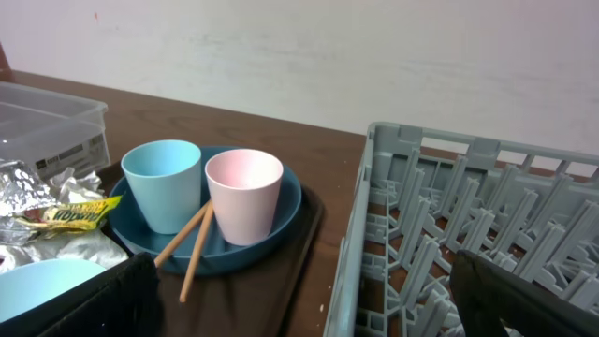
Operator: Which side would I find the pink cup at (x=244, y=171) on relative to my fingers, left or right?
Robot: left
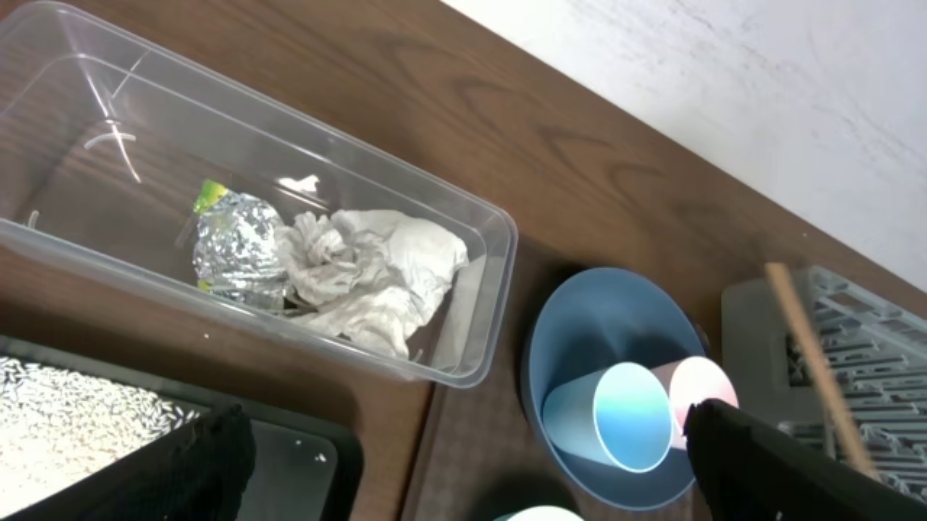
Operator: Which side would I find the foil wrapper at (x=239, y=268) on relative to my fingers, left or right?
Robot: left
